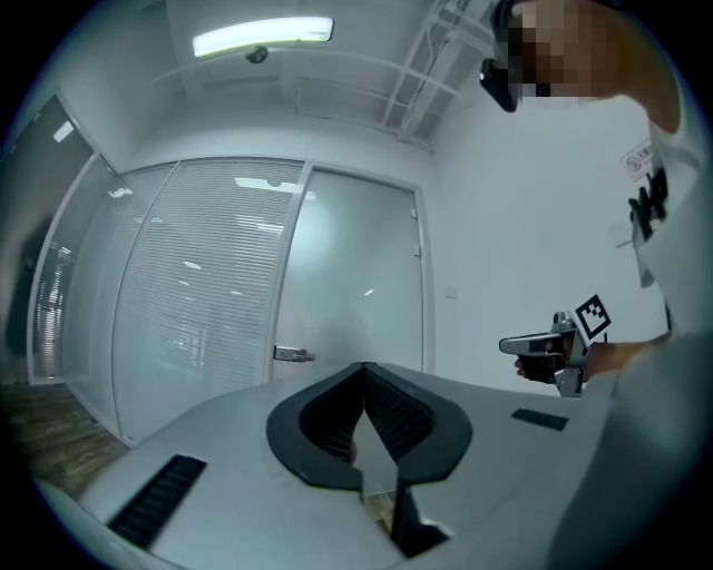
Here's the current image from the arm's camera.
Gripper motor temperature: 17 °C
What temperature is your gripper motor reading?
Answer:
Your gripper motor is reading 17 °C.
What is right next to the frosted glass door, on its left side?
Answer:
A glass partition with blinds
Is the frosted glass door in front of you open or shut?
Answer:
The frosted glass door is shut.
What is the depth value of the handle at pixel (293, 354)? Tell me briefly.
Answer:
The z-distance from the camera to the handle at pixel (293, 354) is 78.7 cm.
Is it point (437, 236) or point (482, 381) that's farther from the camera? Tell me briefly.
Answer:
Of point (437, 236) and point (482, 381), the one sitting further away is point (437, 236).
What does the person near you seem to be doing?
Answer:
The person seems to be operating a hand-held gripper device, perhaps to record a demonstration.
